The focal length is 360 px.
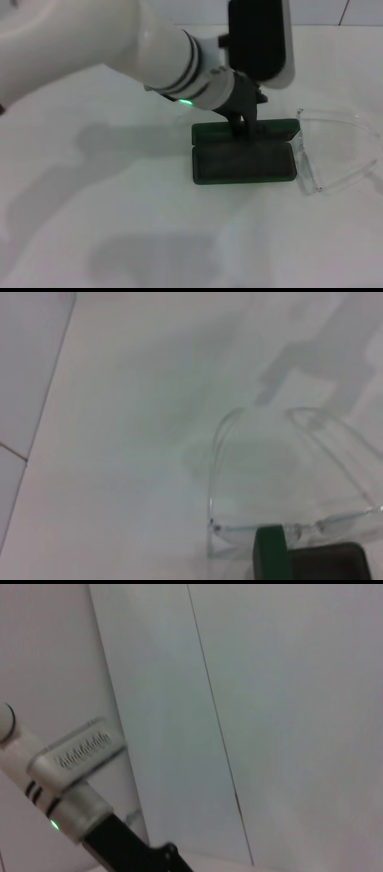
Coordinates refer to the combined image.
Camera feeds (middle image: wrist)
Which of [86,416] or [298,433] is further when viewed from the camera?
[86,416]

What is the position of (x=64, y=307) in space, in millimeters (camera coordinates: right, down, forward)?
(-189, -200, 564)

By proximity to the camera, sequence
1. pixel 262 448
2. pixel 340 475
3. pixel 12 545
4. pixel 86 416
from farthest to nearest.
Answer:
1. pixel 86 416
2. pixel 12 545
3. pixel 262 448
4. pixel 340 475

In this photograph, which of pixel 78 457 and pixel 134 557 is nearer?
pixel 134 557

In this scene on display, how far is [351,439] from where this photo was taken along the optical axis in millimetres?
325

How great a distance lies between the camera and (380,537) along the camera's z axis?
0.906 feet

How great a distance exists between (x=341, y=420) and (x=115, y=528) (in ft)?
0.793

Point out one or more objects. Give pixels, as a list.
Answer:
- case (273, 553)
- glasses close (269, 485)

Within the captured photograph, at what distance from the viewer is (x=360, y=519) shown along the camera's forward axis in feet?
0.948

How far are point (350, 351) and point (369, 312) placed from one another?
0.054 metres

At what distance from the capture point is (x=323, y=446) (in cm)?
33.1

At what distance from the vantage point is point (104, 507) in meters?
0.386

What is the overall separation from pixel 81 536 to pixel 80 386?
0.211 metres

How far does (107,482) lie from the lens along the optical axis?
0.400 metres

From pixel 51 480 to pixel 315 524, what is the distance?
0.295 metres

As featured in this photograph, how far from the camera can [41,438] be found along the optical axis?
0.473 meters

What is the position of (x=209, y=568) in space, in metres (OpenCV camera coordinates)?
(0.019, 0.112, 0.315)

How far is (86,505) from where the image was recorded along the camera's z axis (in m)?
0.394
